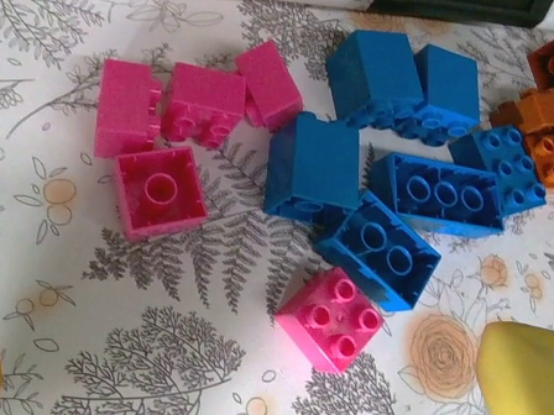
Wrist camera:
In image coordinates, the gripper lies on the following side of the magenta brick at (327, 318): left.
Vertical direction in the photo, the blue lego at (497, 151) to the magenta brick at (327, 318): down.
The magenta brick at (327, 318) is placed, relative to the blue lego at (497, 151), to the left in this shot.
